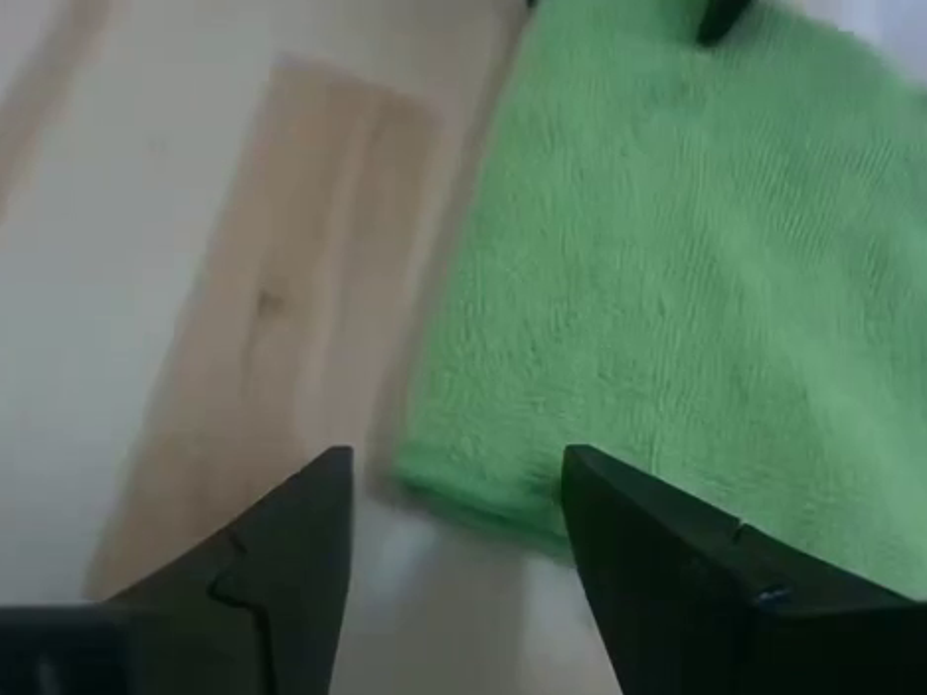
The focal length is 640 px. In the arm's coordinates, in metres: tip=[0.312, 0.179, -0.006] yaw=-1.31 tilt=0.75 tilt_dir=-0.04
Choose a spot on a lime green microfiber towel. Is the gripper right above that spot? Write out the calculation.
Lime green microfiber towel: at (736, 307)
Going straight down, the gripper lands at: (444, 475)
Gap right in the picture ≈ 0.066 m
Gap up in the picture ≈ 0.038 m
Picture right, in the arm's axes = (cos(yaw), sin(yaw)) = (cos(-1.31), sin(-1.31)) = (0.258, -0.966)
Picture up, in the arm's axes = (-sin(yaw), cos(yaw)) = (0.966, 0.258)
Move = gap right * picture right + gap up * picture up = 0.066 * (0.258, -0.966) + 0.038 * (0.966, 0.258) = (0.054, -0.054) m
New position = tip + move = (0.312, 0.179) + (0.054, -0.054) = (0.366, 0.125) m
Distance to move = sqrt(0.054^2 + (-0.054)^2) = 0.076 m
Lined up (within 0.02 m)? 0.076 >= 0.02, so no
